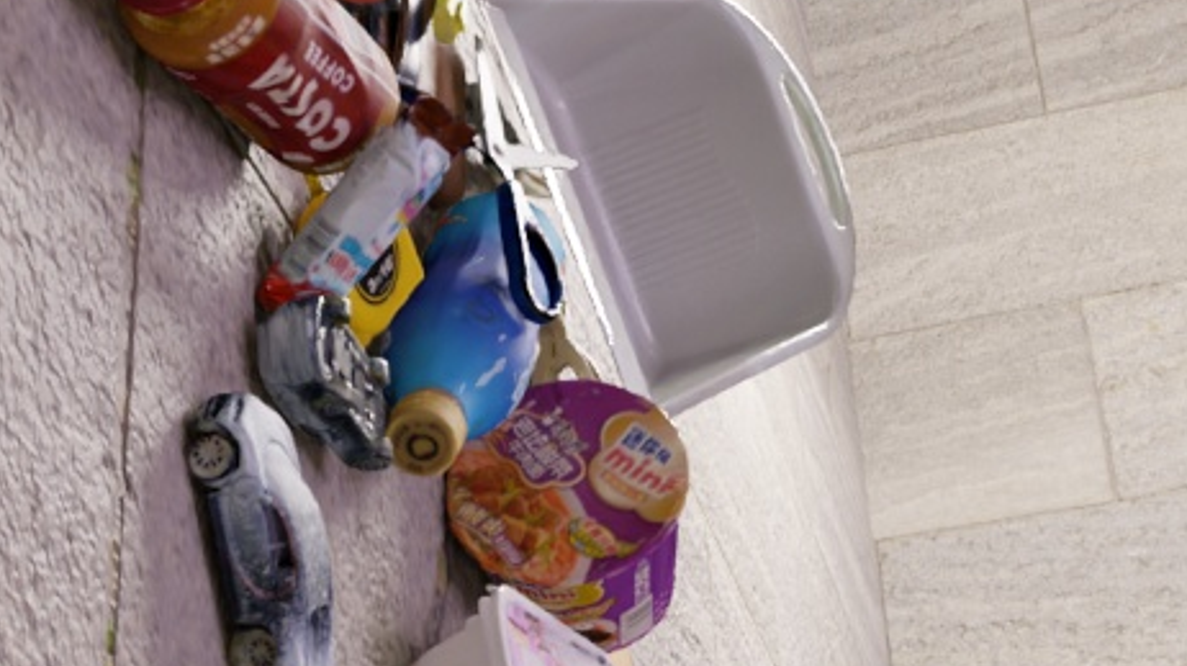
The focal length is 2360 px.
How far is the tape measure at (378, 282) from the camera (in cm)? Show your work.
Edge pixels: (294, 221), (415, 289)
True span ≈ 5.4 cm
Apparent span = √((415 - 294)² + (289 - 221)²) = 139 px
Depth = focal length × true span / apparent span = 2360 × 5.4 / 139 = 91.7 cm
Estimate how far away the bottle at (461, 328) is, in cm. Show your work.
Edge pixels: (526, 200), (402, 471)
True span ≈ 12.8 cm
Apparent span = √((526 - 402)² + (471 - 200)²) = 298 px
Depth = focal length × true span / apparent span = 2360 × 12.8 / 298 = 101.4 cm
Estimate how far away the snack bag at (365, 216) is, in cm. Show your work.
Edge pixels: (444, 102), (268, 310)
True span ≈ 10.0 cm
Apparent span = √((444 - 268)² + (310 - 102)²) = 272 px
Depth = focal length × true span / apparent span = 2360 × 10.0 / 272 = 86.8 cm
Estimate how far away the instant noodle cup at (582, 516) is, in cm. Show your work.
Edge pixels: (609, 382), (609, 652)
True span ≈ 12.6 cm
Apparent span = 652 - 382 = 270 px
Depth = focal length × true span / apparent span = 2360 × 12.6 / 270 = 110.1 cm
